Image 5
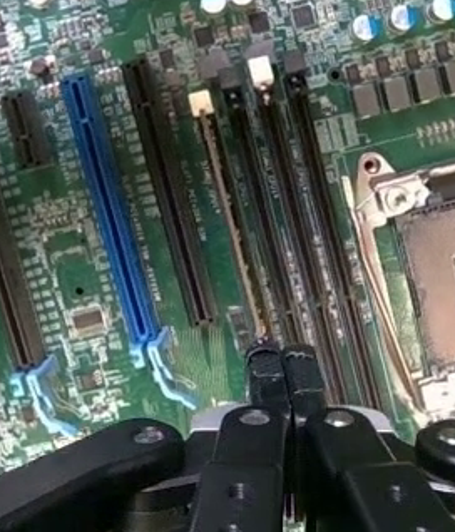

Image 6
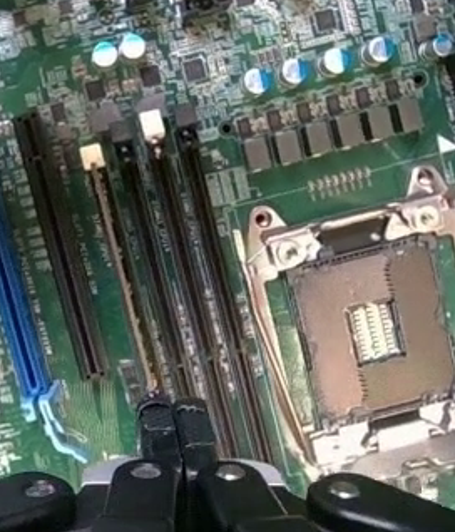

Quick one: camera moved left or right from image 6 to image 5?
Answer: left
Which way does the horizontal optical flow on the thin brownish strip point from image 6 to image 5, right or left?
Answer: right
